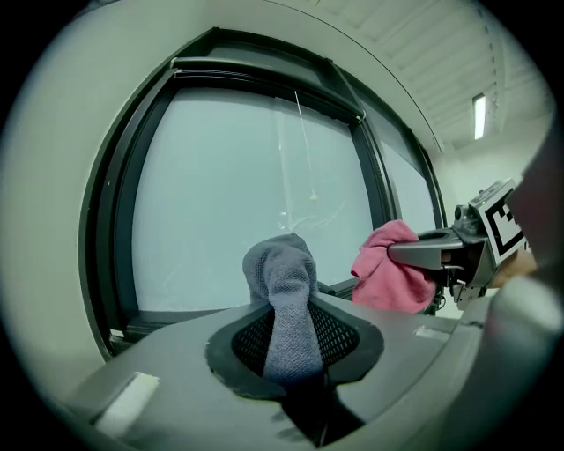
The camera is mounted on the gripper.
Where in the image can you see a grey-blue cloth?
(284, 300)
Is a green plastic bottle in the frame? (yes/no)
No.
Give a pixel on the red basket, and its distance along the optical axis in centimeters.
Red basket not found.
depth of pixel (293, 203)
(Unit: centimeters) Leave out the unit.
37.2
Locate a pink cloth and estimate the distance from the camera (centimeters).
(391, 269), 16.3 centimetres
